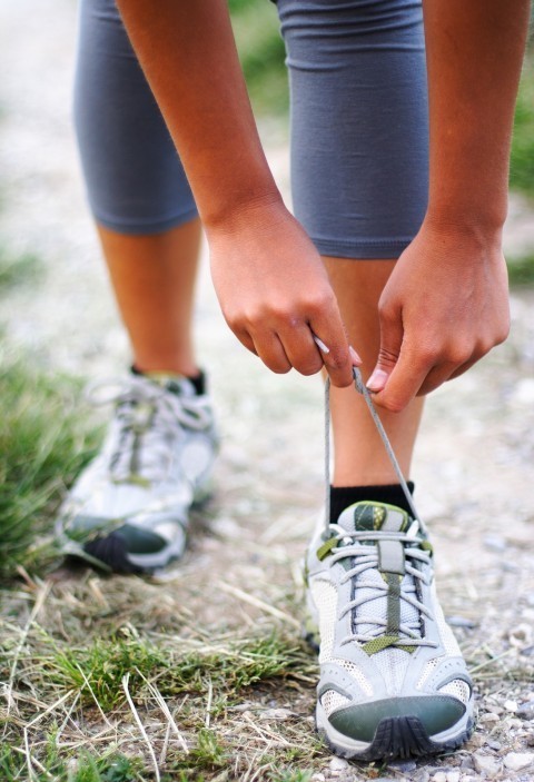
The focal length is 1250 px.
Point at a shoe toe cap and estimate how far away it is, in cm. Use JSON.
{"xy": [398, 709], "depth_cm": 76.1}
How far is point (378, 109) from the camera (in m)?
0.84
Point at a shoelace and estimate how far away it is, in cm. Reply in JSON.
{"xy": [369, 554], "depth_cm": 83.5}
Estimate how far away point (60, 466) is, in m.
1.11
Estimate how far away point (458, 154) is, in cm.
74.5
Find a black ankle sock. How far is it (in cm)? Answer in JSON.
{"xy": [367, 495], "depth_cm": 87.4}
